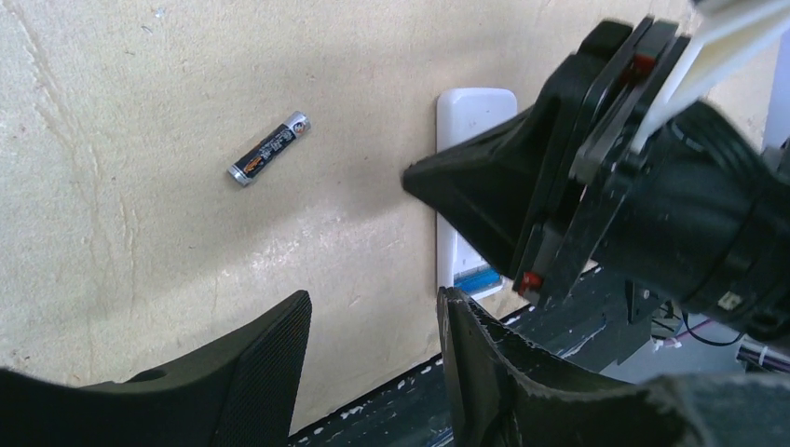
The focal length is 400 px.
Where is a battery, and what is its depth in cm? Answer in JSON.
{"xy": [292, 129], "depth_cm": 18.0}
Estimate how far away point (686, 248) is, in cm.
12.4
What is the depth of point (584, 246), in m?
0.13
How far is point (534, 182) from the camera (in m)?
0.15
